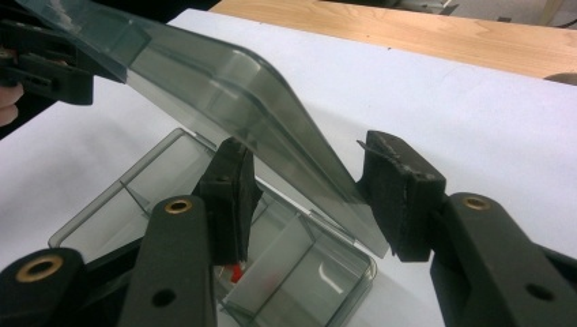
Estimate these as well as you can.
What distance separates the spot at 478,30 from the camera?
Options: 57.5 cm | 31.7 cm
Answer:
31.7 cm
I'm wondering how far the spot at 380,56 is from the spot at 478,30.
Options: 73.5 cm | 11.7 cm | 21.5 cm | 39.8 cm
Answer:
11.7 cm
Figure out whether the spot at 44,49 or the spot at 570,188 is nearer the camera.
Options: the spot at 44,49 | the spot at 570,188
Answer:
the spot at 570,188
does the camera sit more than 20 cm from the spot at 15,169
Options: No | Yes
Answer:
Yes
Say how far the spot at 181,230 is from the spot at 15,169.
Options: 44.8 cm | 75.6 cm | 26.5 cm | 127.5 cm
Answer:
44.8 cm
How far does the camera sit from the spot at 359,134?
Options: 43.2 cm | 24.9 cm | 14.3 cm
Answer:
24.9 cm
